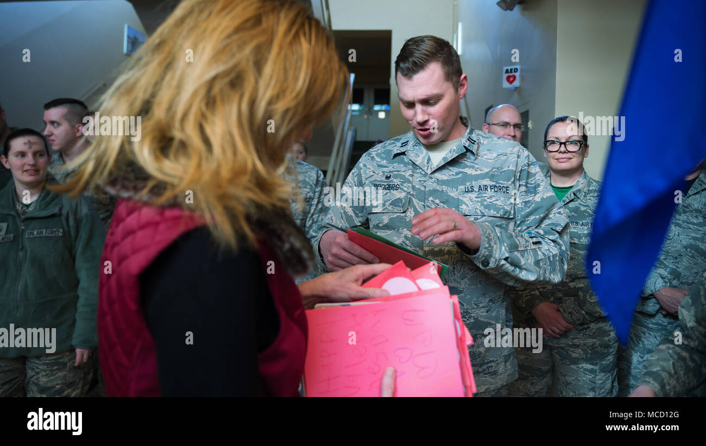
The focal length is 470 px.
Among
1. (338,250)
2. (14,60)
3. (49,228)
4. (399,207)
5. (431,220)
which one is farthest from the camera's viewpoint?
(14,60)

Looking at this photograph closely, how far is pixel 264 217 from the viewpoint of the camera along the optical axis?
2.30 feet

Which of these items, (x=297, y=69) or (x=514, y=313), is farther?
(x=514, y=313)

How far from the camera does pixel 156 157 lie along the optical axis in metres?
0.66

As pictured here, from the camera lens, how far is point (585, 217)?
2445mm

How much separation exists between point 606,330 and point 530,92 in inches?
101

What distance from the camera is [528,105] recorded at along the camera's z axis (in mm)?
4277

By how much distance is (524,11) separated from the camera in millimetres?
4441

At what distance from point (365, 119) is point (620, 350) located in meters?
10.5

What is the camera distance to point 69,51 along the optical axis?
5.34 m

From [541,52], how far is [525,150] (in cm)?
273

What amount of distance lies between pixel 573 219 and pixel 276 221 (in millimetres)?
2157

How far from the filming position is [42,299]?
224 cm

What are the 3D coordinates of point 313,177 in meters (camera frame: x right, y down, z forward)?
(-0.21, -0.24, 2.50)

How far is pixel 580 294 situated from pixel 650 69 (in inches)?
62.8

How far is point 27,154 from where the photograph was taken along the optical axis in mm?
2328

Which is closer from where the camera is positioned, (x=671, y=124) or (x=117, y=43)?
(x=671, y=124)

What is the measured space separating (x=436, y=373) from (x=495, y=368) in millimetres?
838

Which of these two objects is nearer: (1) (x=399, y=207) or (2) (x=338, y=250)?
(2) (x=338, y=250)

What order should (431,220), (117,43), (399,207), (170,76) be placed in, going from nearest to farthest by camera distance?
(170,76)
(431,220)
(399,207)
(117,43)

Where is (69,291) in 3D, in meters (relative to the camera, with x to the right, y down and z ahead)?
(-1.39, 0.34, 2.31)

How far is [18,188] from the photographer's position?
232 cm

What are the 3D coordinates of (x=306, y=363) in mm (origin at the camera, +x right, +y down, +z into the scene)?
(-90, 274, 917)
